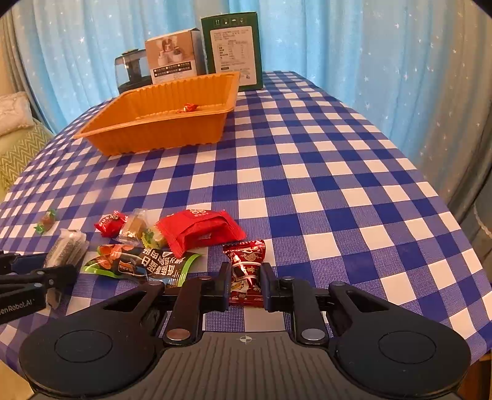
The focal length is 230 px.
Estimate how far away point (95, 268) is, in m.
0.17
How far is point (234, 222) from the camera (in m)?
0.22
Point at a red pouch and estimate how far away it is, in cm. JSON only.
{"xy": [187, 230], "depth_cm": 18.3}
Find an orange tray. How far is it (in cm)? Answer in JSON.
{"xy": [144, 128], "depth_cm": 29.5}
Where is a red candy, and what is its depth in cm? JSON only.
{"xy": [110, 225], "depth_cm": 21.3}
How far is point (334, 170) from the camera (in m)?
0.27
